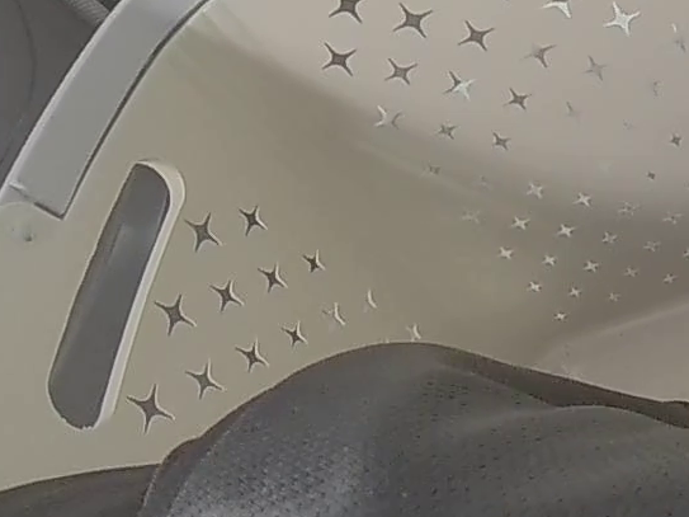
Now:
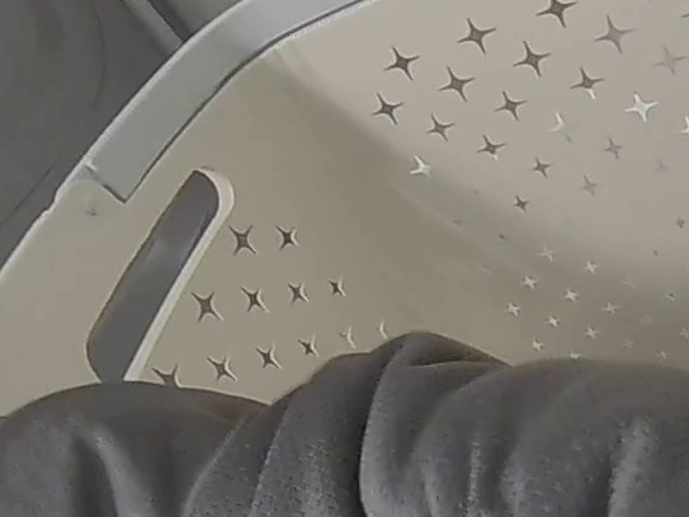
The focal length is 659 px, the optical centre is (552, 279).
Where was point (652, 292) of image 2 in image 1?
[652, 217]
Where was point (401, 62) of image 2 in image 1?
[347, 5]
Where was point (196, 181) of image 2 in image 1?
[139, 176]
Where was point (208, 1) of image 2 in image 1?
out of view
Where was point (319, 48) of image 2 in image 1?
[252, 4]
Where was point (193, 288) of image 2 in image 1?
[157, 298]
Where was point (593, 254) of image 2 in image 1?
[584, 185]
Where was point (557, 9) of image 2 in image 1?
out of view
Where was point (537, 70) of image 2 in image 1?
out of view
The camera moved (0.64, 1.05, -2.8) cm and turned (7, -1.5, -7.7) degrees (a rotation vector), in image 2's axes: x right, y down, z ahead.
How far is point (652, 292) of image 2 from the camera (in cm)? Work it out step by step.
In image 1: (652, 217)
Lens distortion: small
Corrected for the turn = (652, 217) rotated by (-7, 1.5, 7.7) degrees = (671, 312)
Disparity in y = 312 - 292 = 20 px
Pixels from centre = 312 - 279 = 33 px
Depth = (focal length * move down - pixels from centre * move ahead) / disparity = (659 * 1.05 - 33 * (-2.8)) / 20 = (691.95 - (-92.4)) / 20 = 784.35 / 20 = 39.2 cm
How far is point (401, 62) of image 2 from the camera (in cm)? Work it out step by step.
In image 1: (347, 5)
Lens distortion: too large to triangulate
Depth by eye ≈ 30.2 cm
